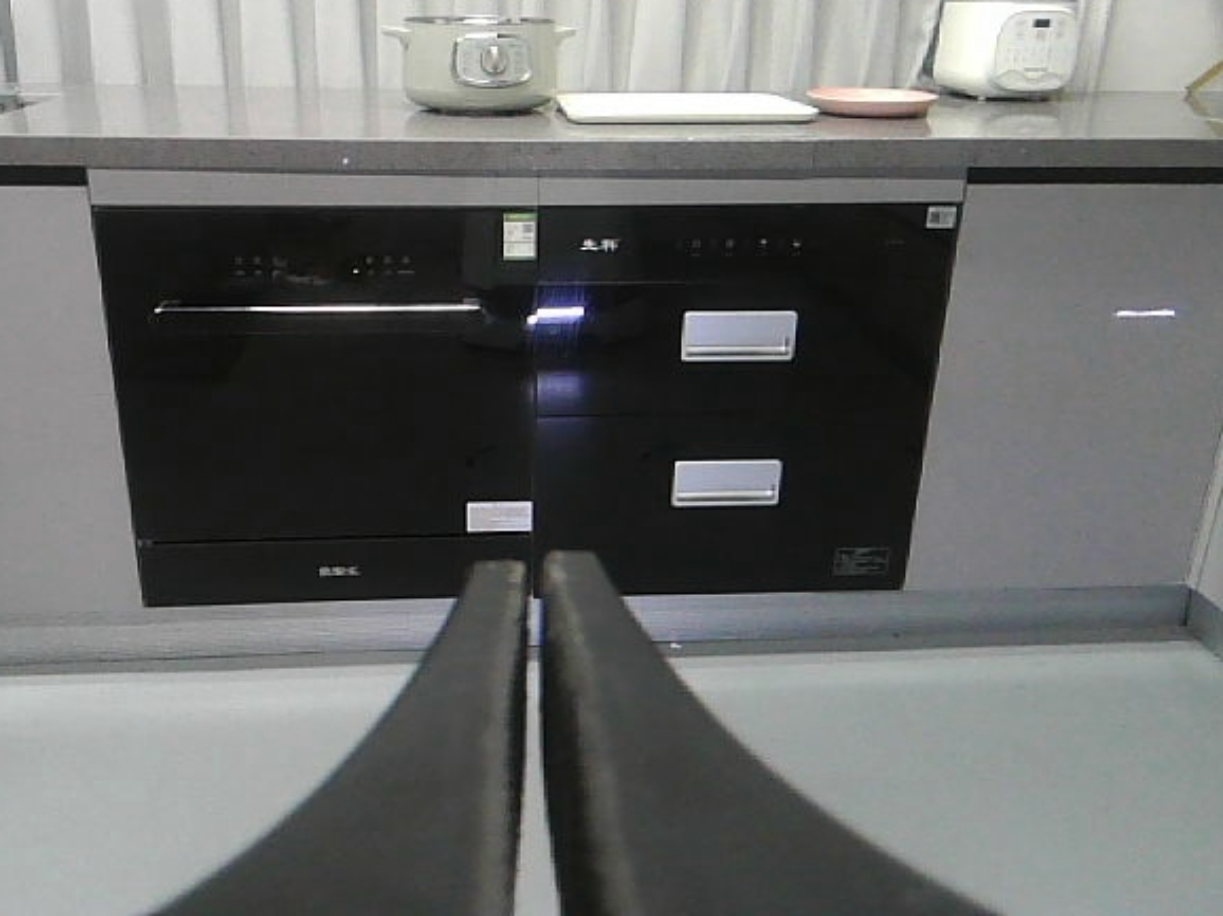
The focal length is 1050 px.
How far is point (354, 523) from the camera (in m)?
1.57
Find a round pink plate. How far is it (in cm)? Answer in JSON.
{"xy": [872, 102], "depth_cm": 159.8}
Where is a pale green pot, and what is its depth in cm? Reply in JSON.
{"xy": [481, 64], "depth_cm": 154.8}
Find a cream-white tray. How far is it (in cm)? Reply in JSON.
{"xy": [688, 106], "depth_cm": 166.4}
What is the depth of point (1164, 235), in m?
1.49
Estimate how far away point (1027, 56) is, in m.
1.80
